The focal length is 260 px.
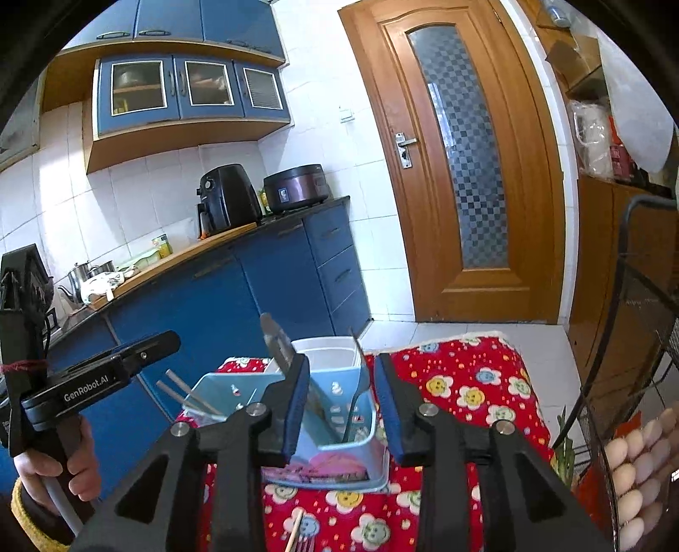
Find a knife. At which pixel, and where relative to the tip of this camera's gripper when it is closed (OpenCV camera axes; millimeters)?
(276,339), offset (-58, 4, 97)

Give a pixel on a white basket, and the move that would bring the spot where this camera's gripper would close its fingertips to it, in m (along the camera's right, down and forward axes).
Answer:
[326,344], offset (-0.022, 0.038, 0.259)

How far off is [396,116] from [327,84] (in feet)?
1.484

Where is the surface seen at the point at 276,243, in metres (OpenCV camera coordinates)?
(-0.240, -0.192, 0.949)

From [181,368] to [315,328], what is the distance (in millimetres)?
648

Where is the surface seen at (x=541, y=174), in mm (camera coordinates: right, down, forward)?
(907, -545, 819)

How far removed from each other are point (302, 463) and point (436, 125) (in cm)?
128.8

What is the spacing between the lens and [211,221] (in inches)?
37.98

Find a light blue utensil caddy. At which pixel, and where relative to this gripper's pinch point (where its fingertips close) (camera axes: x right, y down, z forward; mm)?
[221, 380], offset (-137, 61, 135)

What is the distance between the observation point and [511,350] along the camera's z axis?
0.349m

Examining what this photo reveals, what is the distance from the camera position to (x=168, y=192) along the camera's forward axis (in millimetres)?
974

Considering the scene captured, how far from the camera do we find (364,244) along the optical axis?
4.788 feet

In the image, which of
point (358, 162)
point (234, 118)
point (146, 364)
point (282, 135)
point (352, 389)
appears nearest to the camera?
point (146, 364)

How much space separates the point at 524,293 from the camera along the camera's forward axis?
1104 mm

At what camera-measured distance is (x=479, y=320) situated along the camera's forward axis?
50.92 inches

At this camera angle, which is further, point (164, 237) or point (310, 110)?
point (310, 110)

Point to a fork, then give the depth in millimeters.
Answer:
(359, 382), 219 millimeters

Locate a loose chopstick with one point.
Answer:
[294,530]

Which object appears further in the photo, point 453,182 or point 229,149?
point 229,149

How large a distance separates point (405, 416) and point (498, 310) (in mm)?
1409

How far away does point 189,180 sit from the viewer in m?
1.065

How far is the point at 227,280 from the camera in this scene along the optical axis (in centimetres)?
76.3
